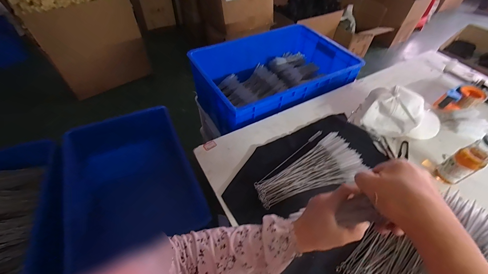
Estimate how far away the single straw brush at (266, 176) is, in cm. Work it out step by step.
Edges: (254, 186), (321, 130)
True span across the view ≈ 24.9 cm
Span in the image = √((321 − 254)² + (186 − 130)²) = 87 px
Focal length ≈ 220 px
Depth = focal length × true span / span in the image = 220 × 24.9 / 87 = 63.0 cm
